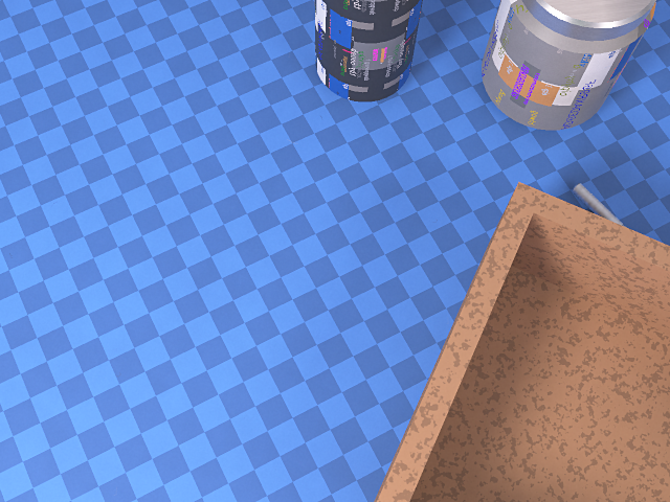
Input: Which is nearest the camera out of point (429, 35) and point (516, 483)?
Output: Point (516, 483) is nearer the lens.
Input: Estimate the distance from the camera to point (611, 360). Use cm.
Output: 47.4 cm, roughly.
Input: Point (366, 81) and point (464, 384): distance, in cm?
Output: 18.8 cm or so.
